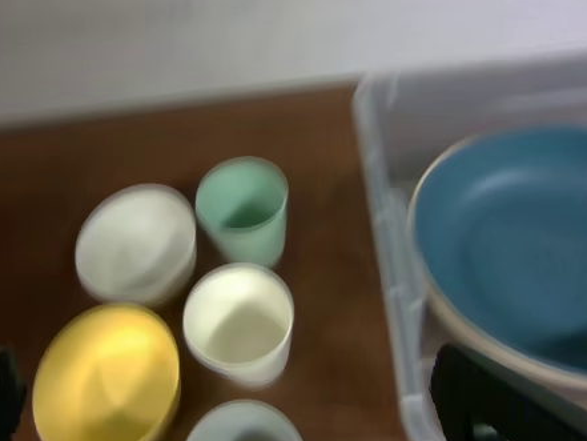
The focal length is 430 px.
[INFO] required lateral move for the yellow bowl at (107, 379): left
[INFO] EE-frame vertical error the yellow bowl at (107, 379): 22.4cm down
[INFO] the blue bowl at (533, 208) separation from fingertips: 37.2cm
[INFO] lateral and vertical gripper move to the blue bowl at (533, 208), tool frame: 25.5cm right, 8.2cm down
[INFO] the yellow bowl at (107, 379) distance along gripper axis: 20.6cm
